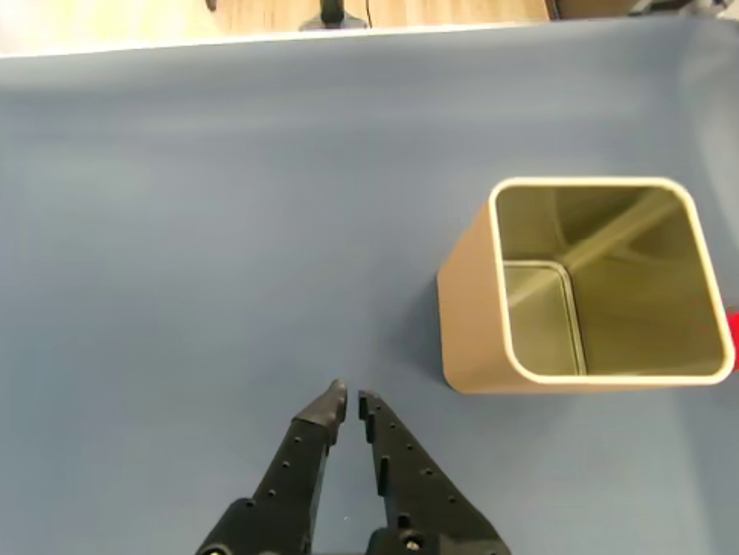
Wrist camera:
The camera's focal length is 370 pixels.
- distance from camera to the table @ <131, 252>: 0.23 metres
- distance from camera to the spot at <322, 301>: 0.23 metres
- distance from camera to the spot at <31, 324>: 0.21 metres
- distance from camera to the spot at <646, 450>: 0.21 metres
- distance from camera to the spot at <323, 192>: 0.25 metres
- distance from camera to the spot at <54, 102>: 0.27 metres
